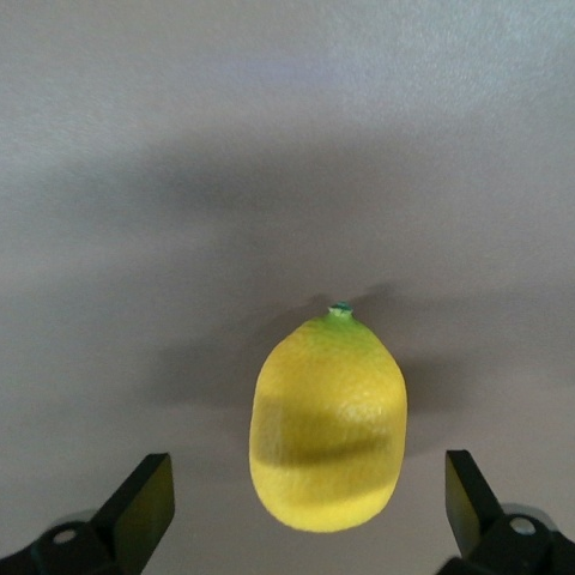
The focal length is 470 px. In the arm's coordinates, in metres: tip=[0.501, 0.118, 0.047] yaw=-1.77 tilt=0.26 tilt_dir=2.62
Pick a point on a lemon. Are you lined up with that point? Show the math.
Lemon: at (328, 424)
Spot straight below the gripper: (310, 458)
Gap right in the picture ≈ 0.007 m
Gap up in the picture ≈ 0.015 m
Picture right, in the arm's axes = (cos(yaw), sin(yaw)) = (cos(-1.77), sin(-1.77)) = (-0.198, -0.980)
Picture up, in the arm's axes = (-sin(yaw), cos(yaw)) = (0.980, -0.198)
Move = gap right * picture right + gap up * picture up = 0.007 * (-0.198, -0.980) + 0.015 * (0.980, -0.198) = (0.013, -0.010) m
Goal = tip + move = (0.501, 0.118) + (0.013, -0.010) = (0.514, 0.108) m
Length of the move = sqrt(0.013^2 + (-0.010)^2) = 0.016 m
Lined up (within 0.02 m)? 0.016 < 0.02, so yes
